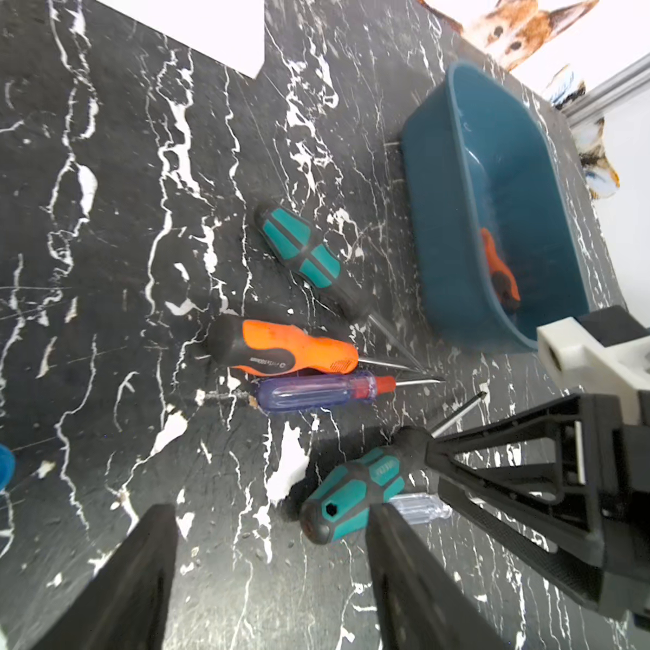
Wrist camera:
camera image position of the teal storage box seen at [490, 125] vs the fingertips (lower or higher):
higher
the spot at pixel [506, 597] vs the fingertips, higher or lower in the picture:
lower
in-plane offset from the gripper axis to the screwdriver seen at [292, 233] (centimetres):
1.0 right, 3.0 up
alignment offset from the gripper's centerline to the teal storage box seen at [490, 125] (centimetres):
23.0 right, 8.5 up
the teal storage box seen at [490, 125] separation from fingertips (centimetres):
44.4
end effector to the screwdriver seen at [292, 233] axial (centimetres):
16.0
